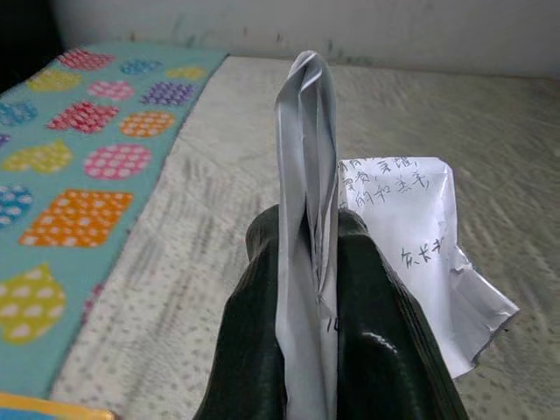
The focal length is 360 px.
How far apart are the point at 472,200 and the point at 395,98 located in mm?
492

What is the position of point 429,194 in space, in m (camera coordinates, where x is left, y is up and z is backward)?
(-0.053, 0.005, -0.128)

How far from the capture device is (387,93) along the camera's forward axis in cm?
109.9

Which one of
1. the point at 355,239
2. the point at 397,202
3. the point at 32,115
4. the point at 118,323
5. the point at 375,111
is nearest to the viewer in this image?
the point at 355,239

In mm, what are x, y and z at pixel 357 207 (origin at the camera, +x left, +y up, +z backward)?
(-27, 0, -126)

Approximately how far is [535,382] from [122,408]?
1.536 ft

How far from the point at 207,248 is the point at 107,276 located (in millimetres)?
146

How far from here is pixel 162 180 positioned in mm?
683

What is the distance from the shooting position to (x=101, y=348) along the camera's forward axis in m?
0.420

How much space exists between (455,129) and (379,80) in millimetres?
354

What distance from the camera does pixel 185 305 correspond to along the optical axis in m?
0.472

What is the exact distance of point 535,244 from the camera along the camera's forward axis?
0.609m

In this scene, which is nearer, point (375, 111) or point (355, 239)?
point (355, 239)

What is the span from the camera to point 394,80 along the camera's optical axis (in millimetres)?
1203

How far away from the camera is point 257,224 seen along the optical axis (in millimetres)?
90

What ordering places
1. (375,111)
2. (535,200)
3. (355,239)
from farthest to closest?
1. (375,111)
2. (535,200)
3. (355,239)

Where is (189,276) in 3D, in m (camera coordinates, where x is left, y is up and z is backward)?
(0.132, -0.098, -0.509)

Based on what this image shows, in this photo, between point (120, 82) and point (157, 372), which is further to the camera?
point (120, 82)

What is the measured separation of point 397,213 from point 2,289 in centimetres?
54.9

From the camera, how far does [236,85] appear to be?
1062mm

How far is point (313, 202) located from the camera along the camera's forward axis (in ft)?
0.220

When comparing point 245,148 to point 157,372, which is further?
point 245,148

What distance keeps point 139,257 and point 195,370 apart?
20.3cm
